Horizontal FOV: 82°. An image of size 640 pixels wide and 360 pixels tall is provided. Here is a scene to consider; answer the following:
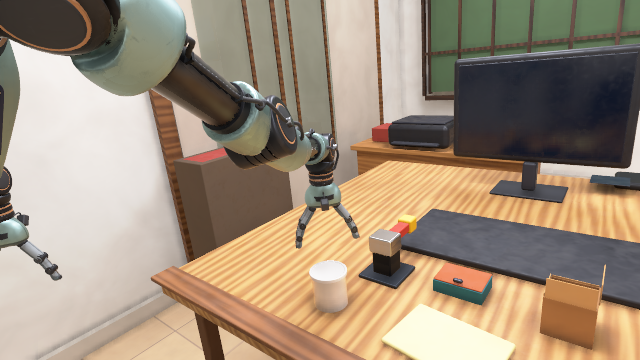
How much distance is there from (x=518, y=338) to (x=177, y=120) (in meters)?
2.01

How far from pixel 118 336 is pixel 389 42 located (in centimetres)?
369.1

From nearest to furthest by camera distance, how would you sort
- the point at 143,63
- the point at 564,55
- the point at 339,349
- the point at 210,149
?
the point at 143,63, the point at 339,349, the point at 564,55, the point at 210,149

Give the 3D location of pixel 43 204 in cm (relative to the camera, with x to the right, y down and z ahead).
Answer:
(-133.2, 11.8, 177.4)

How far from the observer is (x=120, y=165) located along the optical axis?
2.03 metres

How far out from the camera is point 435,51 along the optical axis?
3982mm

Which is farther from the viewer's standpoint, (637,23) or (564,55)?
(637,23)

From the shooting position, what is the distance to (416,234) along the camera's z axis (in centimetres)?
121.1

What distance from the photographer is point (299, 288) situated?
1018 mm

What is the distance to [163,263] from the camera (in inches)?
90.34

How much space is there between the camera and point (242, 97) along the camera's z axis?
17.95 inches

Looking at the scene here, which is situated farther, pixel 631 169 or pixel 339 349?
pixel 631 169

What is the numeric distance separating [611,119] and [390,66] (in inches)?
122.77

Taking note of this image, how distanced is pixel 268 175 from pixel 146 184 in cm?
71.7

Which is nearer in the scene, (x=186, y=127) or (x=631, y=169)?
(x=186, y=127)

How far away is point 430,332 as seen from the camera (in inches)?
31.17

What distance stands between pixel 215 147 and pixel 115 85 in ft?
7.05

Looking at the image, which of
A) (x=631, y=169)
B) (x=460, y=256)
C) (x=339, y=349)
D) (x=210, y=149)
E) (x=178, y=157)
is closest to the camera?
(x=339, y=349)

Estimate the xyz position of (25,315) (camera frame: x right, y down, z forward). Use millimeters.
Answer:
(-1414, 651, 1769)

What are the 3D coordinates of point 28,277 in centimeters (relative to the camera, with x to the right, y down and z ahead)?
(-139.4, 46.6, 176.1)

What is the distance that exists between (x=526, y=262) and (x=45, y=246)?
6.776 feet

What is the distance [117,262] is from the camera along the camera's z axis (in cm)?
207.6

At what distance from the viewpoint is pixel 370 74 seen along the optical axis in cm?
375.4
